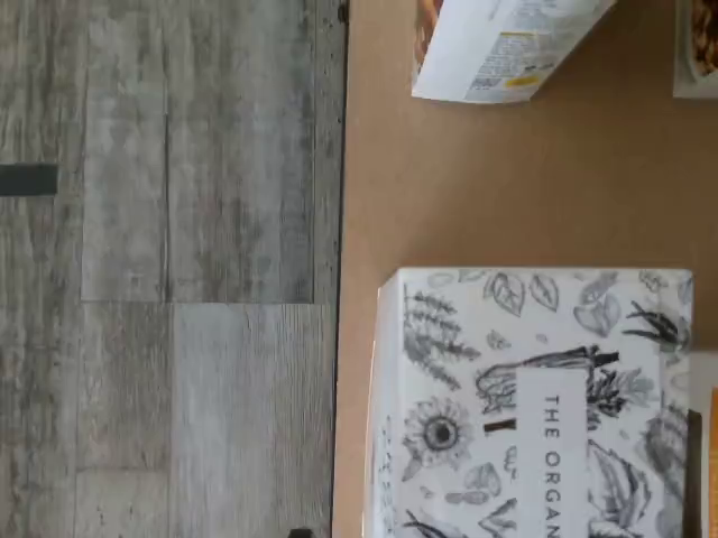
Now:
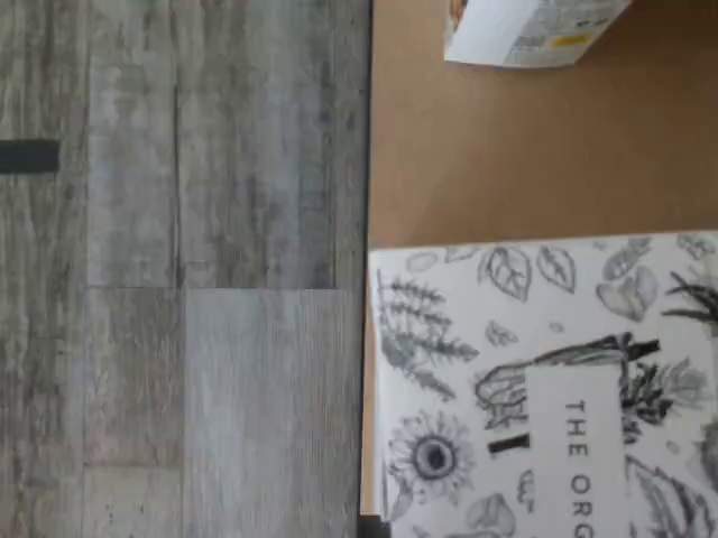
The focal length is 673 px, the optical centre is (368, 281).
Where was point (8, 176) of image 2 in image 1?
[9, 198]
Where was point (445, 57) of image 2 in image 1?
[413, 94]
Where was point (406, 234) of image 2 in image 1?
[377, 254]
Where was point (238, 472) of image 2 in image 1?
[222, 476]
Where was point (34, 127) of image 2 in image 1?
[34, 152]
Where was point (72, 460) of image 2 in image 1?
[65, 464]
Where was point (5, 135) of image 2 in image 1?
[6, 159]
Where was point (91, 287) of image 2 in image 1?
[85, 302]
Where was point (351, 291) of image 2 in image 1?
[329, 306]
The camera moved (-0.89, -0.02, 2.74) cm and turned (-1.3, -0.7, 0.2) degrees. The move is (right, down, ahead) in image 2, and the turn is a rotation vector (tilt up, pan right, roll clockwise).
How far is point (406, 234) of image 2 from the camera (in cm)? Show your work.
Match in image 1: (377, 254)
Lens distortion: small
Corrected for the turn = (377, 254) rotated by (1.3, 0.7, -0.2) degrees = (385, 239)
Shift in x = 385 − 406 = -21 px
Pixels from centre = 385 − 368 = 17 px
Depth = (focal length × move right − pixels from centre × move ahead) / shift = (673 × (-0.89) − 17 × 2.74) / (-21) = (-598.97 − 46.58) / (-21) = -645.55 / (-21) = 30.7 cm
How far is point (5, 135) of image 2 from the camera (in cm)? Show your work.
Match in image 1: (6, 159)
Lens distortion: small
Corrected for the turn = (6, 159) rotated by (1.3, 0.7, -0.2) degrees = (15, 145)
Shift in x = 15 − 5 = 10 px
Pixels from centre = 15 − 368 = -353 px
Depth = (focal length × move right − pixels from centre × move ahead) / shift = (673 × (-0.89) − (-353) × 2.74) / 10 = (-598.97 − (-967.22)) / 10 = 368.25 / 10 = 36.8 cm
